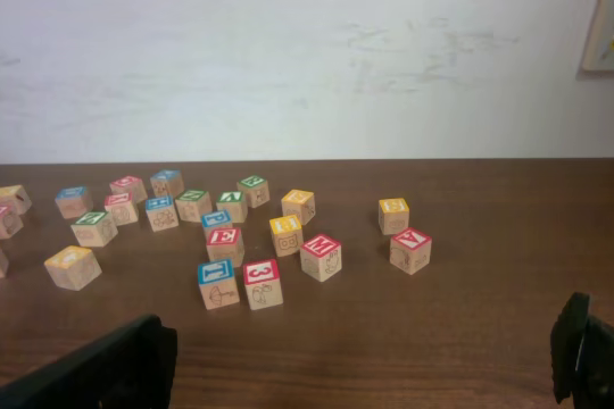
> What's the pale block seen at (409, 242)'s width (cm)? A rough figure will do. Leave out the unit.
4
